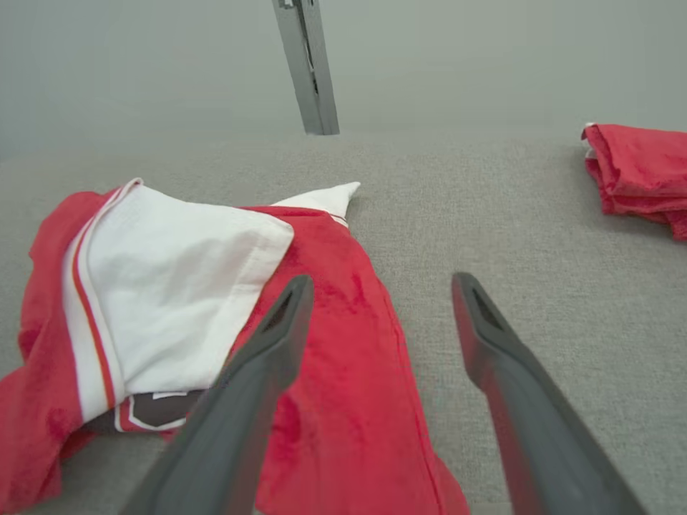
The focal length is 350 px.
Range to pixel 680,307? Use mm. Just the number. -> 200
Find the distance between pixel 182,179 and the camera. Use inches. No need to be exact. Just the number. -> 16
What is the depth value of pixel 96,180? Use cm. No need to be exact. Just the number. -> 43
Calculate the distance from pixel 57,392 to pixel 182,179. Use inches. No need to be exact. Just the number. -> 11
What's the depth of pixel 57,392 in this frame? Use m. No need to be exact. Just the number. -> 0.17
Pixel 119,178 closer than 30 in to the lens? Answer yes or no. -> yes
